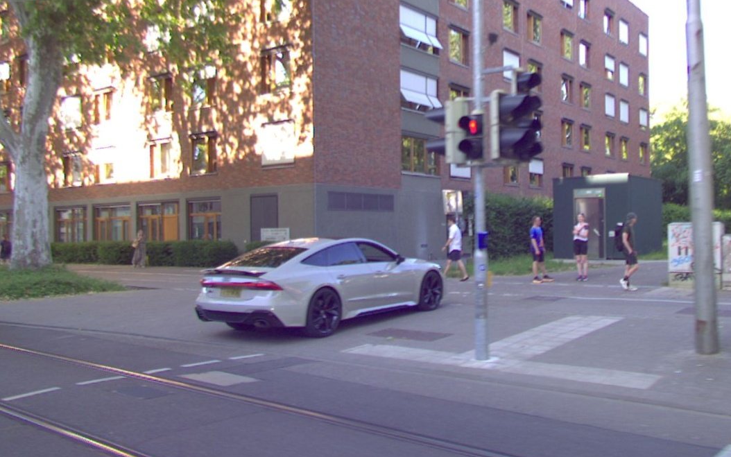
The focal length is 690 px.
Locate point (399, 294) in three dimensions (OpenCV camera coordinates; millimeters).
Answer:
(590, 1101, 11901)

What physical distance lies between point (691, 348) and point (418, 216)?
25528mm

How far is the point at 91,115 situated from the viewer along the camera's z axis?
39048 millimetres

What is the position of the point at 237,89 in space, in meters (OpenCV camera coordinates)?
(-5.57, -5.93, 31.21)

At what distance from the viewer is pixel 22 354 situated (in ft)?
32.3

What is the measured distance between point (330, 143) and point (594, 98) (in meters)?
29.9

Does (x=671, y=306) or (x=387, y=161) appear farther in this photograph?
(x=387, y=161)

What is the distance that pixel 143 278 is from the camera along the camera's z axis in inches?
1089

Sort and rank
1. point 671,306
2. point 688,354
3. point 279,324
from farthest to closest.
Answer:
point 671,306
point 279,324
point 688,354

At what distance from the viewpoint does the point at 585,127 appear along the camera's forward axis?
49.8 meters

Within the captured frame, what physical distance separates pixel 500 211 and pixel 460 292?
756 cm

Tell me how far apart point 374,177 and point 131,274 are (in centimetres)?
1106

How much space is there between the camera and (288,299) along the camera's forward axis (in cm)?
991

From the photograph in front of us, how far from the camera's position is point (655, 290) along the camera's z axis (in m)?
15.5

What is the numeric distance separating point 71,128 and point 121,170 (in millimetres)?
5446

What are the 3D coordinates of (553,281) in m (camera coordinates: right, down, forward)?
(4.96, 1.37, 17.80)

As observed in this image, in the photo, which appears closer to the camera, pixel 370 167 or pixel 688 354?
pixel 688 354

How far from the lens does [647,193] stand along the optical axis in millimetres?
23576

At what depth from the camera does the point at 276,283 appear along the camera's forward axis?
32.3 ft

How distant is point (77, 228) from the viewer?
40939 millimetres

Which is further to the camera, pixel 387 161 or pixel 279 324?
pixel 387 161

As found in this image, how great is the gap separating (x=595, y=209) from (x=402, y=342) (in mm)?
15151

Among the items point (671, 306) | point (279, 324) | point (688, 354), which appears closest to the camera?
point (688, 354)
